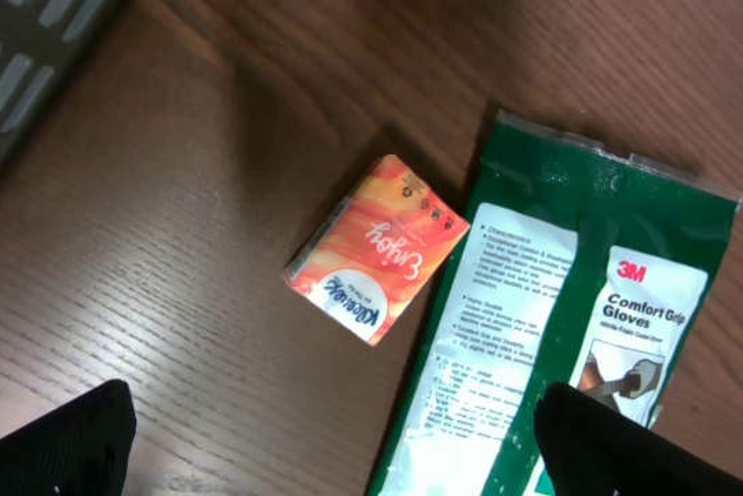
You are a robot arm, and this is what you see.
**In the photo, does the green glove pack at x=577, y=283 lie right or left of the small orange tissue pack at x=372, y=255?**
right

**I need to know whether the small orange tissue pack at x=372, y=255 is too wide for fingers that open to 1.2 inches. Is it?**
yes

